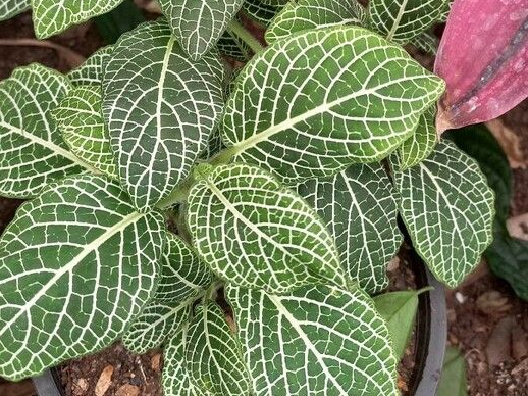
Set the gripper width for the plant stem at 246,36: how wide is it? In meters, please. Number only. 0.004
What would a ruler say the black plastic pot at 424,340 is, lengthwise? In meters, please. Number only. 0.167
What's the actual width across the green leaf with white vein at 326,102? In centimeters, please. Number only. 4.7
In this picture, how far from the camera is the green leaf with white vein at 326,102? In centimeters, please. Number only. 41.1
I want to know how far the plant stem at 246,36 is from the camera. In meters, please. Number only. 0.477
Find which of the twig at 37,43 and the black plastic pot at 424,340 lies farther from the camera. twig
